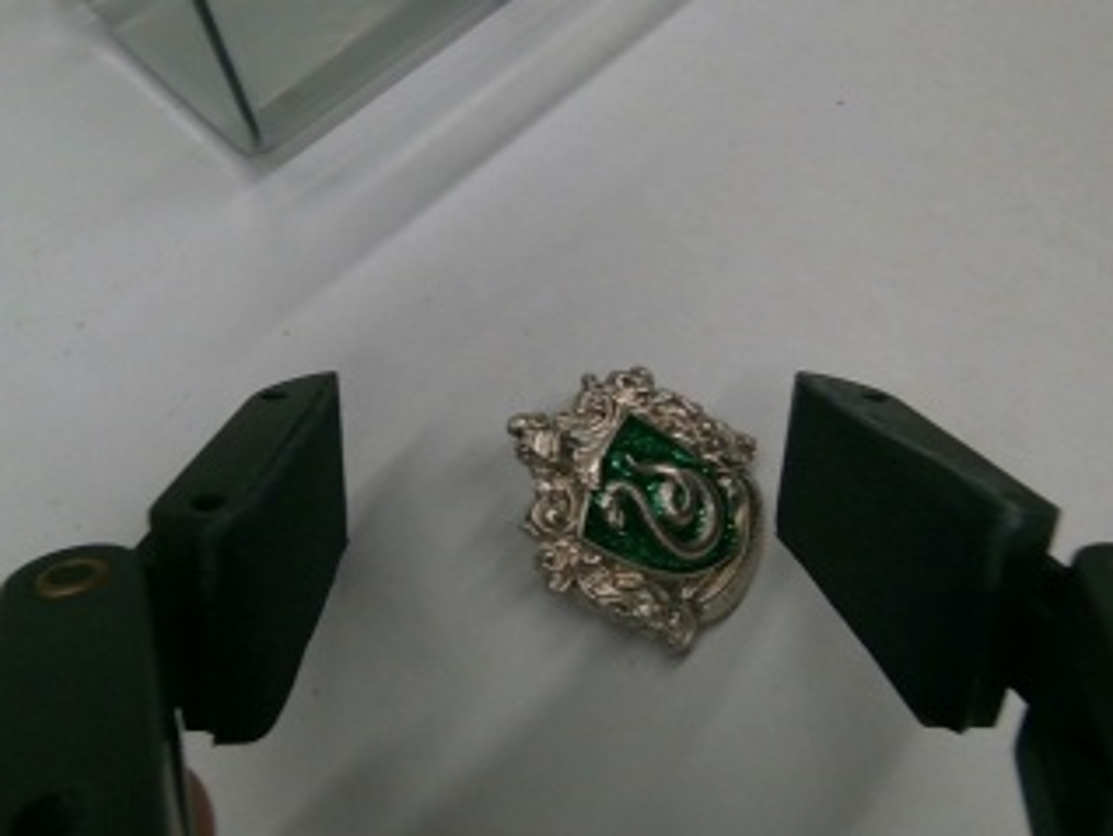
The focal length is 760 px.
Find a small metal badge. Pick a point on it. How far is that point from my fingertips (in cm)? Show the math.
Where the fingertips would meet: at (579, 470), depth ≈ 11.4 cm
Small metal badge: at (645, 512), depth ≈ 10.3 cm
Forward = object depth − fingertip depth = 10.3 − 11.4 = -1.1 cm
Right of the fingertips ≈ 0.8 cm
Down from the fingertips ≈ 0.5 cm
Straight-line distance = √(forward² + right² + down²) = √((-1.1)² + 0.8² + 0.5²) = 1.4 cm
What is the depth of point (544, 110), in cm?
14.0
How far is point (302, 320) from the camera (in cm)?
12.3
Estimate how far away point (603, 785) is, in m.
0.100
